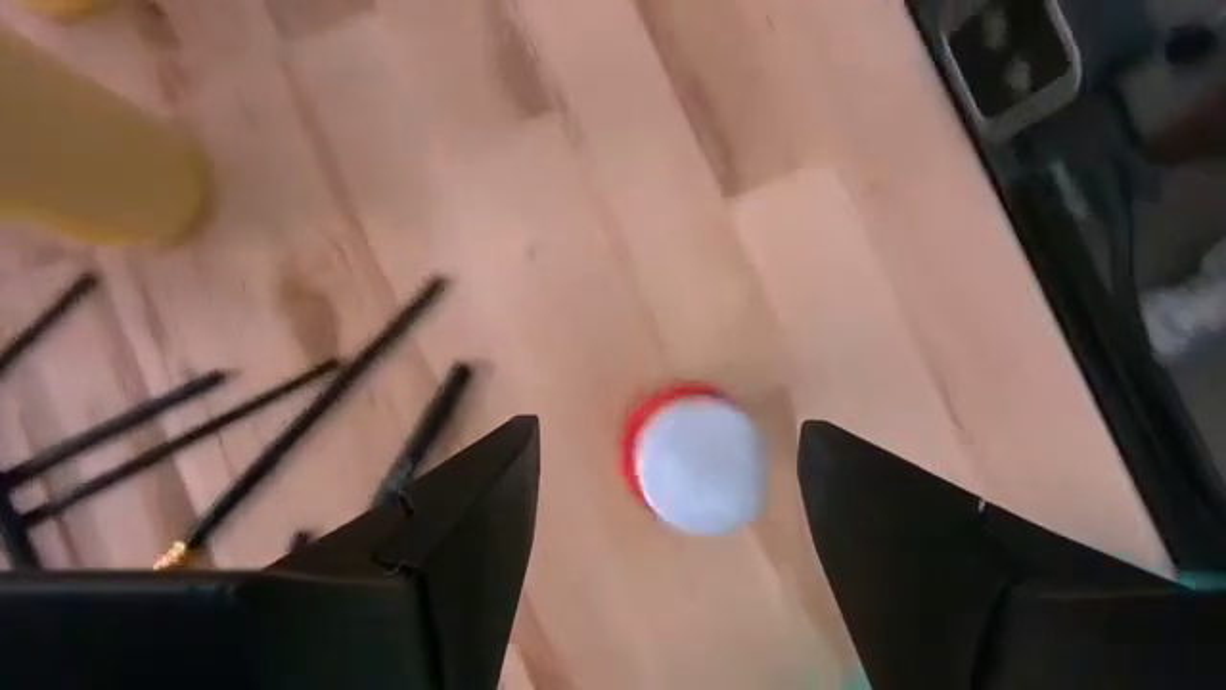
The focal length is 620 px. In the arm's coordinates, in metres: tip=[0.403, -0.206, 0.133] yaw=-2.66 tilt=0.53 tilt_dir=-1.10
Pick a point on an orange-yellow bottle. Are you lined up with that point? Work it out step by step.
Orange-yellow bottle: at (104, 171)
Where the gripper would land: (667, 459)
Error right in the image: about -0.162 m
Error up in the image: about 0.085 m
Image right, in the arm's axes = (cos(yaw), sin(yaw)) = (cos(-2.66), sin(-2.66)) = (-0.886, -0.463)
Image up, in the arm's axes = (-sin(yaw), cos(yaw)) = (0.463, -0.886)
Move = error right * image right + error up * image up = -0.162 * (-0.886, -0.463) + 0.085 * (0.463, -0.886) = (0.183, 0.000) m
Goal = tip + move = (0.403, -0.206) + (0.183, 0.000) = (0.586, -0.206) m
Length of the move = sqrt(0.183^2 + 0.000^2) = 0.183 m
Lined up (within 0.02 m)? 0.183 >= 0.02, so no
